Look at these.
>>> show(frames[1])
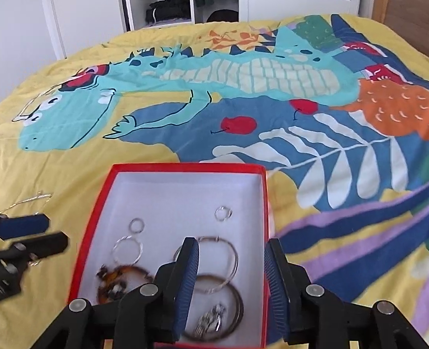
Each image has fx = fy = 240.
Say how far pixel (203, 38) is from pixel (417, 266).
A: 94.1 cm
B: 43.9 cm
A: 94.1 cm

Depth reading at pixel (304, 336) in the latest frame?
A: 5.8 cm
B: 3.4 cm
A: 5.8 cm

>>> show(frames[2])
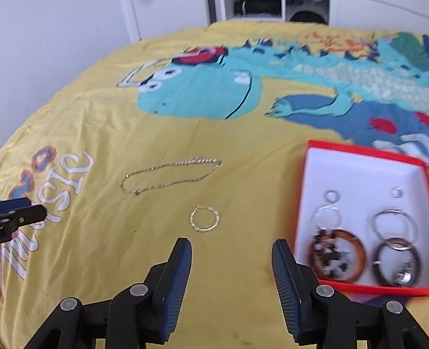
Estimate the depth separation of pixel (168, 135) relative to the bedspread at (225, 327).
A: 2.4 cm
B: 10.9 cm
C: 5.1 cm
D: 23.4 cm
D: 23.4 cm

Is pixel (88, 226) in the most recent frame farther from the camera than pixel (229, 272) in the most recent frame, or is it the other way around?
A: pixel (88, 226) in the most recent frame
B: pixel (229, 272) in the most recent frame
A: pixel (88, 226) in the most recent frame

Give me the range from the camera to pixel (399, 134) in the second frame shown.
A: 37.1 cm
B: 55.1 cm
A: 37.1 cm

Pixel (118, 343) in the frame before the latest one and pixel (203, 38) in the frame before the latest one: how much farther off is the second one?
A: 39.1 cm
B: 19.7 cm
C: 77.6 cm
C: 77.6 cm

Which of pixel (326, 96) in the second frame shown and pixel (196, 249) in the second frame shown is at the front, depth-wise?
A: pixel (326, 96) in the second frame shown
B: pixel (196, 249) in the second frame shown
B: pixel (196, 249) in the second frame shown

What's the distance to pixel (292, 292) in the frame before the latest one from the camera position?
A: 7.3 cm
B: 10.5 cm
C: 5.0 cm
A: 7.3 cm

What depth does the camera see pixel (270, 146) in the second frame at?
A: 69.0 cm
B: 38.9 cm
B: 38.9 cm

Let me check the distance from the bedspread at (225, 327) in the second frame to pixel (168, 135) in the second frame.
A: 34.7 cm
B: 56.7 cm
A: 34.7 cm

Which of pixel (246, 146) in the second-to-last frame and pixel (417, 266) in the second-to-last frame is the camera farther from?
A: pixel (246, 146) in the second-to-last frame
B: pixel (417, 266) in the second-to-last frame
A: pixel (246, 146) in the second-to-last frame

